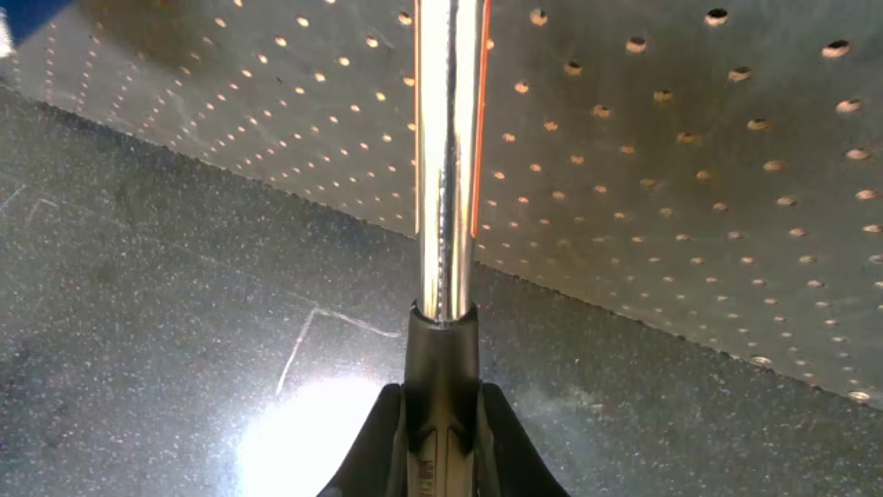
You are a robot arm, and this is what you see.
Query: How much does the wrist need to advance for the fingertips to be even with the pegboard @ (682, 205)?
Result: 3.1in ahead.
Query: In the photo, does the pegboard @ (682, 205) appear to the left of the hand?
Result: no
